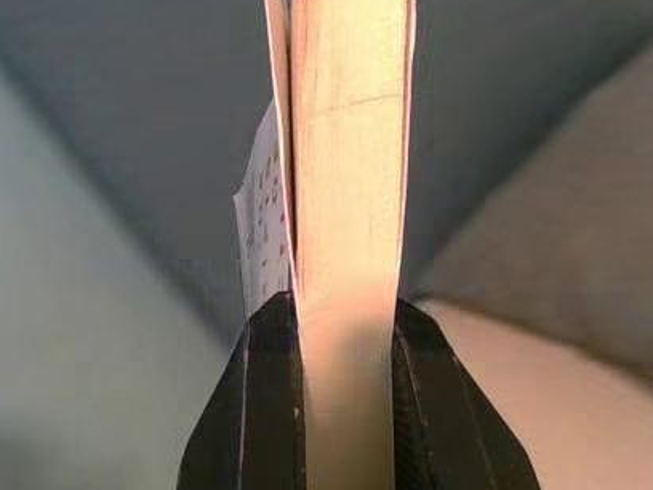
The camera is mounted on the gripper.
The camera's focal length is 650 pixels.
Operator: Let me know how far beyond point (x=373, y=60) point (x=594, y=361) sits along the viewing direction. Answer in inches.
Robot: 15.3
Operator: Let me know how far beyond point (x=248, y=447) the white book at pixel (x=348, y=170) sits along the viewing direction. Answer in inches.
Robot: 1.0
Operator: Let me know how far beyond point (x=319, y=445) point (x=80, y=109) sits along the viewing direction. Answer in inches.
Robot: 11.5
